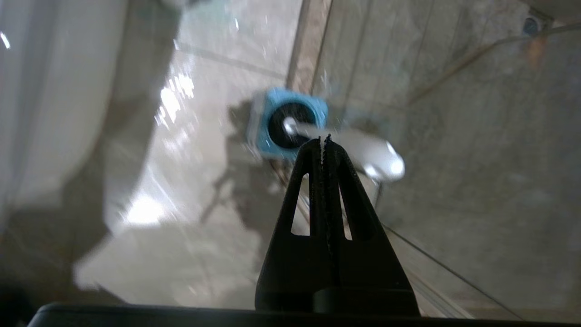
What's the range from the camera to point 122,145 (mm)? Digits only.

528

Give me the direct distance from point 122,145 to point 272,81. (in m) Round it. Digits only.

0.31

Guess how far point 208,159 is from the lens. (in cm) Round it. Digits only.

58

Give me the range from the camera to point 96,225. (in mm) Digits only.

539

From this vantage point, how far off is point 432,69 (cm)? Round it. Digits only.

68

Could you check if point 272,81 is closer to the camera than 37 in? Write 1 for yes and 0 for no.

1

